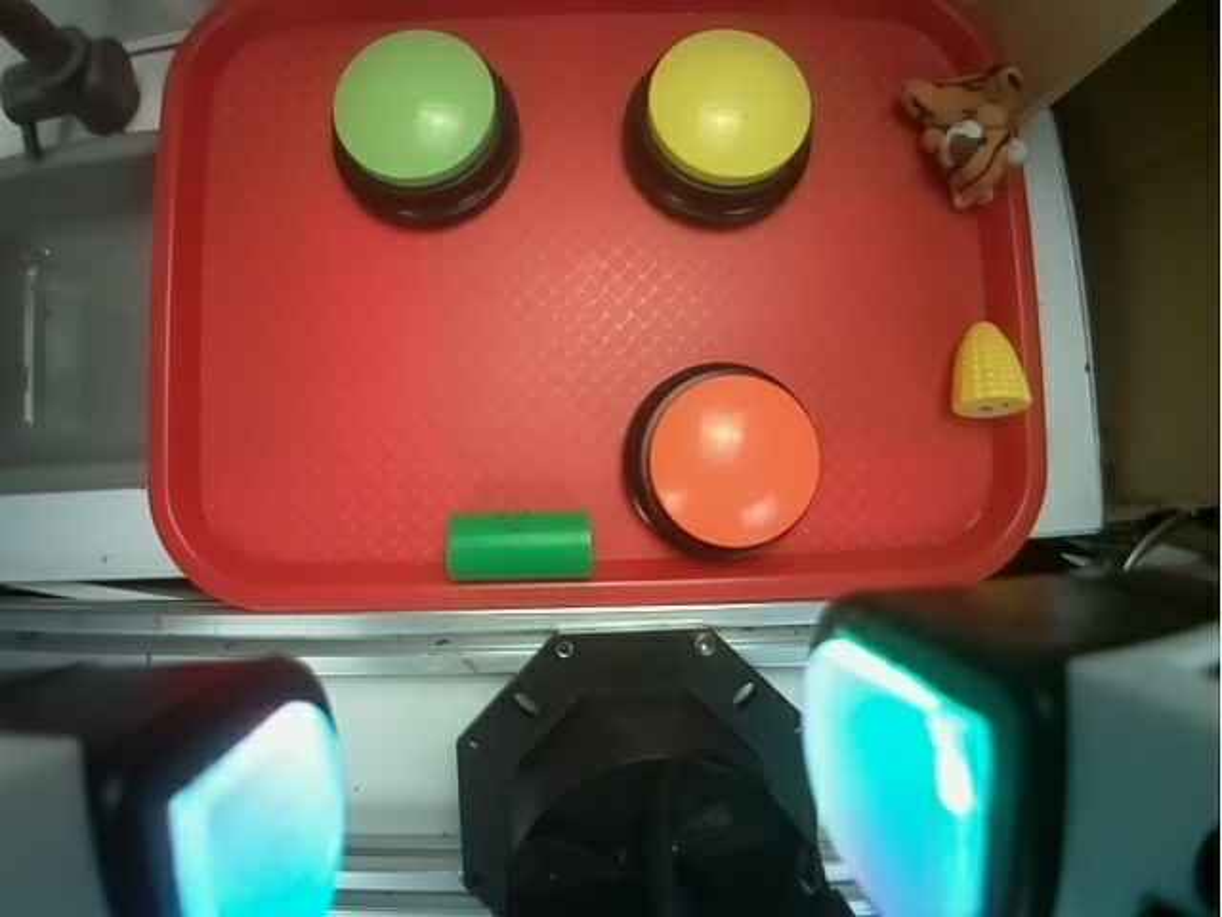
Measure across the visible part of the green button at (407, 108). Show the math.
Actual size ≈ 7.0 cm
Opposite edges: (335, 108), (495, 108)
Size in the image = 495 - 335 = 160 px
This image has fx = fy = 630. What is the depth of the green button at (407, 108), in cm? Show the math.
Depth = focal length · actual size / size in the image = 630 · 7.0 / 160 = 27.6 cm
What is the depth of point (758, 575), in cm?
27.8
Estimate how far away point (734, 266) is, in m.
0.294
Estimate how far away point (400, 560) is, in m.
0.285
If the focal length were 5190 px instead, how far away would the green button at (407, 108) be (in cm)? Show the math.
Depth = focal length · actual size / size in the image = 5190 · 7.0 / 160 = 227.1 cm
